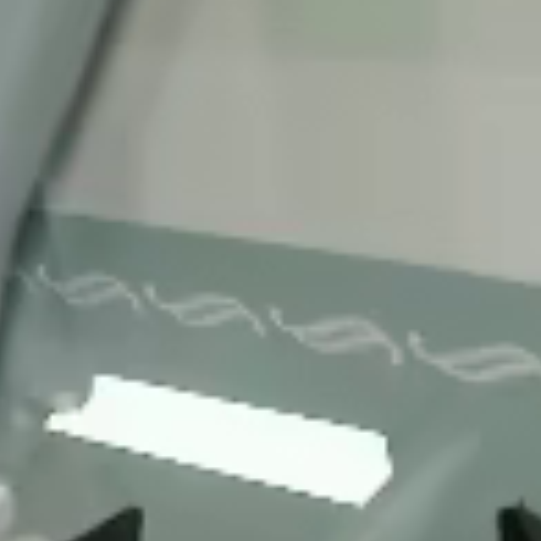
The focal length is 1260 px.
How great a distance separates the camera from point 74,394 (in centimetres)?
33.1

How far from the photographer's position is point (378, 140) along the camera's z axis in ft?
0.811

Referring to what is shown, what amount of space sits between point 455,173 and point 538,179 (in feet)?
0.055

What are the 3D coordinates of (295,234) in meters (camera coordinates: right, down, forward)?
(0.005, -0.008, 0.268)

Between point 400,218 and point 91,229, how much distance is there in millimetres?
85

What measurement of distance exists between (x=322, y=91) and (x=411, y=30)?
2.4cm

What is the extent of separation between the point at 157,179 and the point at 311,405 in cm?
6.1

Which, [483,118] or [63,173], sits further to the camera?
[63,173]

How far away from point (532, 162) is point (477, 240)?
21 millimetres

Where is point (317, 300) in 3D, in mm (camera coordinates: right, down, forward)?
(10, 7, 272)

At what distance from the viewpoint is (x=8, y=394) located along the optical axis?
13.68 inches

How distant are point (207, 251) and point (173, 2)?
56mm

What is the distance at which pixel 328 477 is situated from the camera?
0.291m

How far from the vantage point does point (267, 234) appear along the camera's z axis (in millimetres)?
272

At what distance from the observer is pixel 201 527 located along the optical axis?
0.324m

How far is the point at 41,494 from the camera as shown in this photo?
35.8cm

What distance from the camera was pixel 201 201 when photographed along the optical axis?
279 mm

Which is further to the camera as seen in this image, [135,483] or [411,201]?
[135,483]

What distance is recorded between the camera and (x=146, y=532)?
1.108ft

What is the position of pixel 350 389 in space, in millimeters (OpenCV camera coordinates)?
(18, 26, 276)
